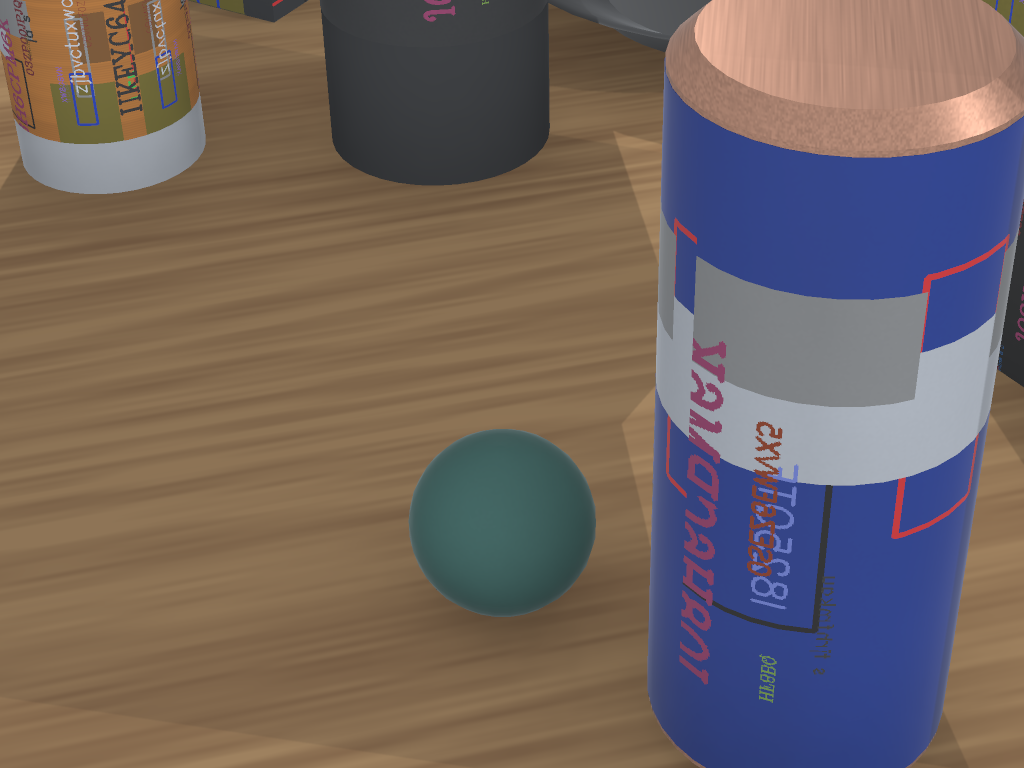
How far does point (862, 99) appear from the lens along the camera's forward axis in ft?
0.836

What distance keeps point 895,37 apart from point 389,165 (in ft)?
0.817

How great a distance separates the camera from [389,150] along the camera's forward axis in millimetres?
500

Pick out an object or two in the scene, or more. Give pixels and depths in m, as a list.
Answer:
- can (825, 368): 0.273 m

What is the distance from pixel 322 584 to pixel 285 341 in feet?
0.281

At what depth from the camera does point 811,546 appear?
29.3 cm

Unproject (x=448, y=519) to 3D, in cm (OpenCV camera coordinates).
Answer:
(-1.2, 2.5, 35.0)

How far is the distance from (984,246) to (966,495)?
0.049 m

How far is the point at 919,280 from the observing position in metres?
0.265

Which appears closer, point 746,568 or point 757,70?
point 757,70

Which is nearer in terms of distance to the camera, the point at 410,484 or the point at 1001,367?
the point at 410,484

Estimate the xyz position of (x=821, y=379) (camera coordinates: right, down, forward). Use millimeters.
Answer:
(44, -1, 274)

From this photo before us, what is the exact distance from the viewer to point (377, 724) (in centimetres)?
34.8

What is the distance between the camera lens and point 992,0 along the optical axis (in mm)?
392

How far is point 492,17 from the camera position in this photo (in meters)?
0.479

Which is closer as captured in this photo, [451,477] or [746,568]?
[746,568]

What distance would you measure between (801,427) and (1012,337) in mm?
159

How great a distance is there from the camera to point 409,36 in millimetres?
478
